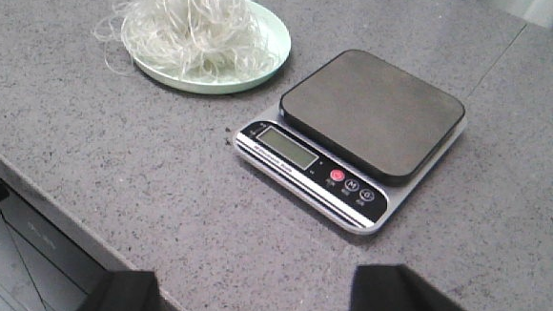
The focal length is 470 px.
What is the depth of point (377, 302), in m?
0.10
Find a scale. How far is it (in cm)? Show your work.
Position in the image: (355, 136)
Edge pixels: (298, 84), (416, 185)
Size in the image = √((416 - 298)² + (185 - 84)²) = 155 px
Real size ≈ 14.1 cm
Distance from the camera = focal length × real size / size in the image = 470 × 14.1 / 155 = 42.8 cm
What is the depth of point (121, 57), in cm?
50.4
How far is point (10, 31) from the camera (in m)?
0.51
